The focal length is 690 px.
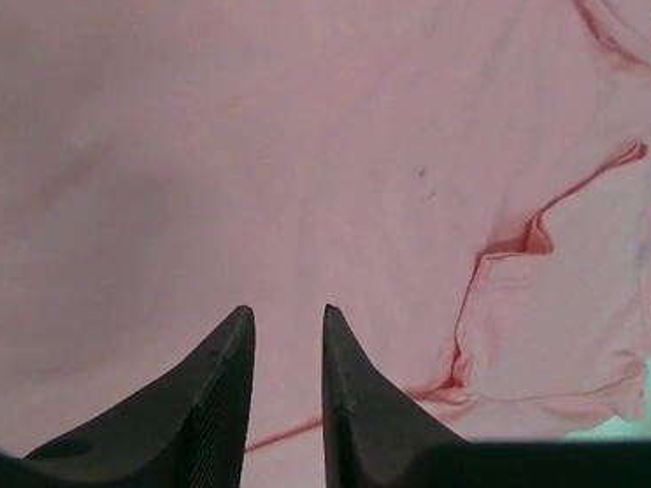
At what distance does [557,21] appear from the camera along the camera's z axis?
326mm

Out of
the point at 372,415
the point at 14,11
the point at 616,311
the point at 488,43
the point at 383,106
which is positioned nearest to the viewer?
the point at 372,415

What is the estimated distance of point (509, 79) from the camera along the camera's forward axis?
317 millimetres

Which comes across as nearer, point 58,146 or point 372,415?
point 372,415

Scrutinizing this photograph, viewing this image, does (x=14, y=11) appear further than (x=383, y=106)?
No

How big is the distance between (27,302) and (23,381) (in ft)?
0.088

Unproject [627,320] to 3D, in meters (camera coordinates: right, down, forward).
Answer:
(0.207, 0.052, 0.475)

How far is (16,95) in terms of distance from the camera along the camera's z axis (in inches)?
7.31

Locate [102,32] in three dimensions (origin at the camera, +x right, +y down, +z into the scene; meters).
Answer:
(-0.064, -0.061, 0.195)

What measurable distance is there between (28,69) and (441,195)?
186 millimetres

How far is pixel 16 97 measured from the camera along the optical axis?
7.32 inches

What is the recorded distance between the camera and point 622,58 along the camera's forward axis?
372 mm

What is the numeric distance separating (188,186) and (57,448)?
6.29 inches

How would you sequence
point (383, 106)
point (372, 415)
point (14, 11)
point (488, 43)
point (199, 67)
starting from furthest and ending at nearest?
point (488, 43) > point (383, 106) > point (199, 67) > point (14, 11) > point (372, 415)

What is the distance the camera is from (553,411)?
45.1 centimetres

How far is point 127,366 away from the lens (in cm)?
23.6

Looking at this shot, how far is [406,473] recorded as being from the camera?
42mm

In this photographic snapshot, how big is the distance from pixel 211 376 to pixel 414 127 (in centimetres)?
20.4

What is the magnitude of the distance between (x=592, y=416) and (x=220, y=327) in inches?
16.82

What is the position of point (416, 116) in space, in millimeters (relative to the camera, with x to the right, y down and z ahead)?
(38, -53, 287)

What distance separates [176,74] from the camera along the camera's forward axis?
21.3 cm

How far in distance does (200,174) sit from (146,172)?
0.065 ft
